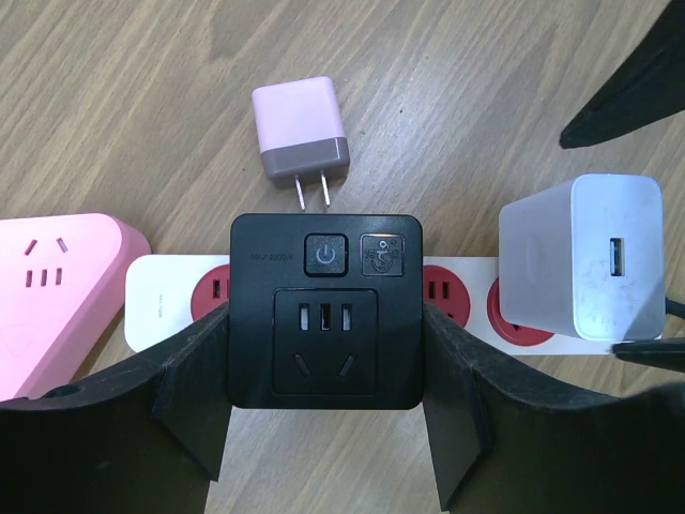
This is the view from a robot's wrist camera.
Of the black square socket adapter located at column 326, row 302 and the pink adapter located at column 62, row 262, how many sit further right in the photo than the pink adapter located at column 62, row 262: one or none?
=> one
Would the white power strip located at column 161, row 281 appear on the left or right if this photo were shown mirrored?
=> right
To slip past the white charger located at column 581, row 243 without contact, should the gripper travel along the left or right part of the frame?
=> left
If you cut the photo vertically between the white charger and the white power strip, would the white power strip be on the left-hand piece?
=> yes
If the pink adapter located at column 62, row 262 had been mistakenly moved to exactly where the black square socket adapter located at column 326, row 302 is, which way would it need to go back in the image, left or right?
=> left
